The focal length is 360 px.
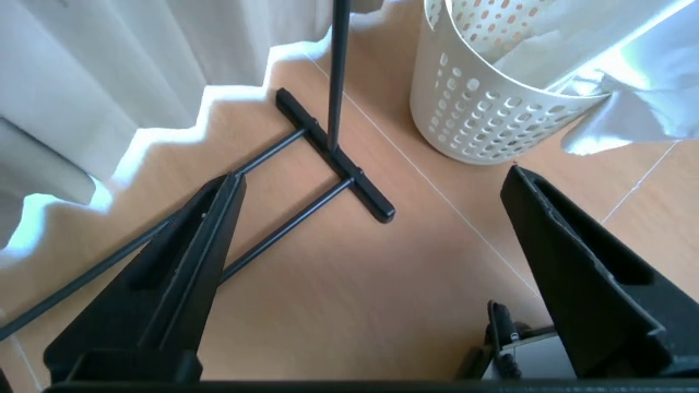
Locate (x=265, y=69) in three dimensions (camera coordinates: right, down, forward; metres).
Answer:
(-0.187, -0.302, 0.857)

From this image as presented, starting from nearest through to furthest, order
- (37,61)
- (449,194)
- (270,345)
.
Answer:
(37,61)
(270,345)
(449,194)

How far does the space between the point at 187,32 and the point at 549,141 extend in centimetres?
86.2

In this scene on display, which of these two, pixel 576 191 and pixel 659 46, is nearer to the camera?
pixel 659 46

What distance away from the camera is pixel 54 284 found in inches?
27.82

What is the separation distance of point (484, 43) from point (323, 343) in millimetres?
804

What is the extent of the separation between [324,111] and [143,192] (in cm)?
44.8

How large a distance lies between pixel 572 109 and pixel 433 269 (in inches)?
15.43

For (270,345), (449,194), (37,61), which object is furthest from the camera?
(449,194)

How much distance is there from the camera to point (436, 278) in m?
0.753

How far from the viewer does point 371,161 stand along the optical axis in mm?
843

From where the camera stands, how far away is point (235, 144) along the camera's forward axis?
0.837m

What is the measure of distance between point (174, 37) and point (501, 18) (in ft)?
2.365

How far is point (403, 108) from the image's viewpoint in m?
0.899

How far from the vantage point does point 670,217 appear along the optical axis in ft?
2.758

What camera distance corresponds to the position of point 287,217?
780 mm

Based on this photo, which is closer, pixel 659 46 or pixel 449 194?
pixel 659 46

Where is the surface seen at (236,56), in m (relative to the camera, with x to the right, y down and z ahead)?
(-0.230, -0.297, 0.765)

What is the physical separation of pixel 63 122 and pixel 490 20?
90.4cm

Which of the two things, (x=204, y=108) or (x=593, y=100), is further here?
(x=204, y=108)

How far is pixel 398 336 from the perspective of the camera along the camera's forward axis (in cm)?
70.7

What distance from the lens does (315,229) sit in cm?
77.6

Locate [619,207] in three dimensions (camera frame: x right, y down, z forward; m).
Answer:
(0.652, 0.029, 0.842)
